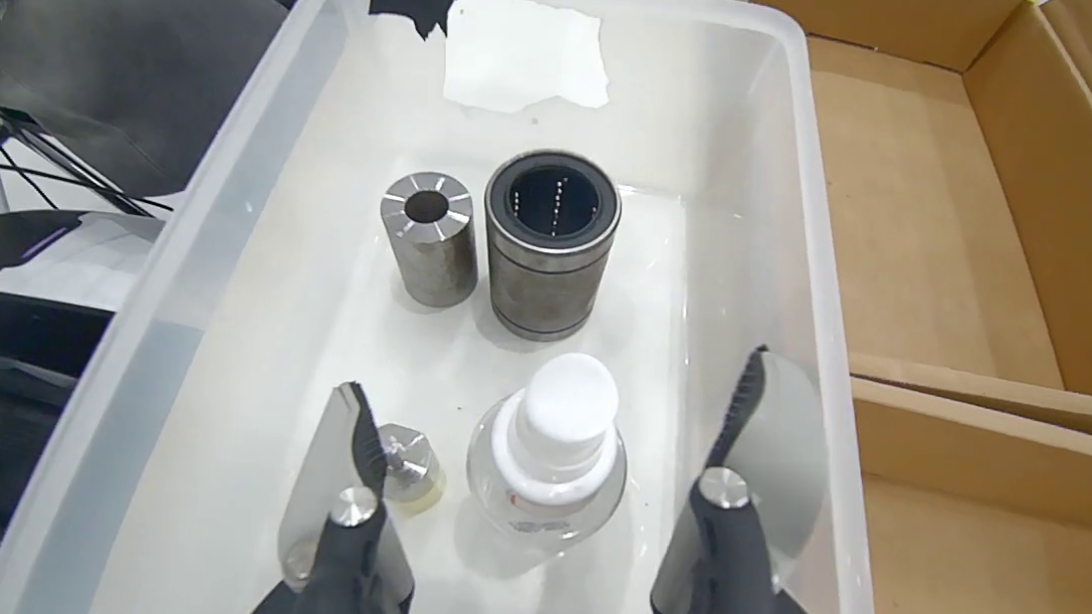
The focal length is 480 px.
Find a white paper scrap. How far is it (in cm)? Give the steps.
Location: (516, 51)
Opposite edges: (446, 49), (602, 58)
Apparent span = sqrt((602 - 446)^2 + (58 - 49)^2) = 156 px
Actual span: about 7.2 cm
Depth = focal length * actual span / apparent span = 480 * 7.2 / 156 = 22.2 cm
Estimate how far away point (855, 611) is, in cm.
10.7
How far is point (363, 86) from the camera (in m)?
0.230
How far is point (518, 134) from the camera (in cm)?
25.4
